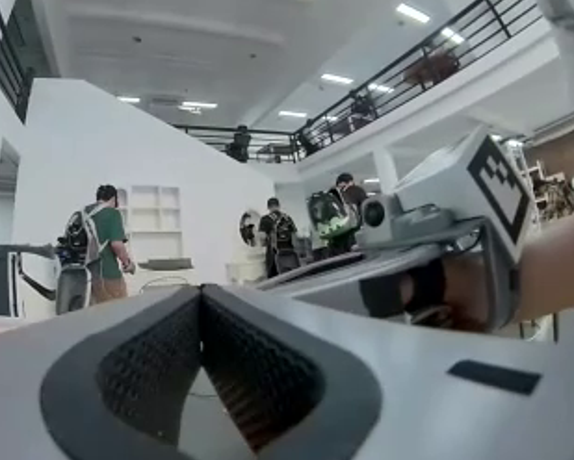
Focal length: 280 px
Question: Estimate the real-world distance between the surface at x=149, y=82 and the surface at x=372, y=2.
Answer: 5.07 m

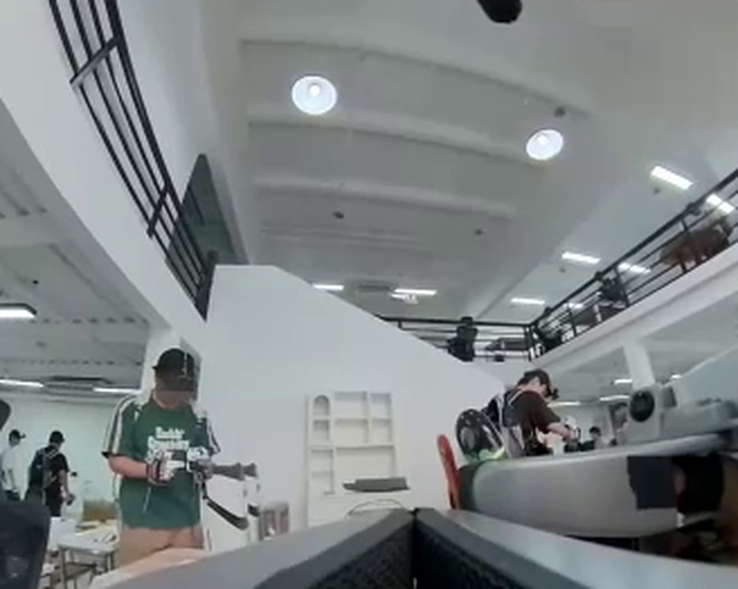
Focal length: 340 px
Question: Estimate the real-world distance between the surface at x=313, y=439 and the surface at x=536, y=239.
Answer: 4.78 m

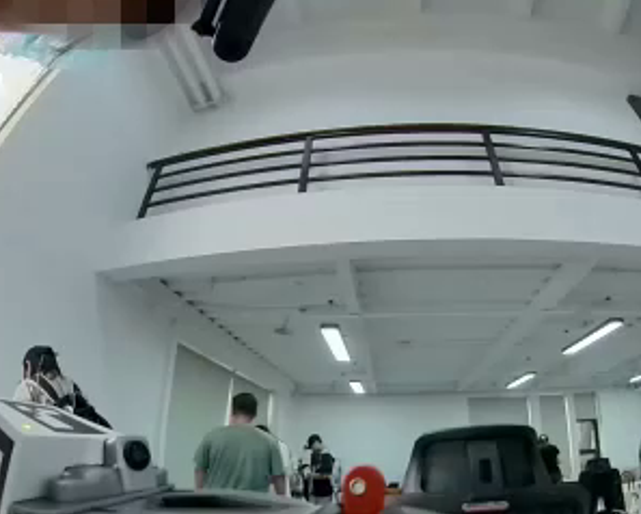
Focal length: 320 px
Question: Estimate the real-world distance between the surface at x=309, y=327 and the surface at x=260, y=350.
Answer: 1.19 m

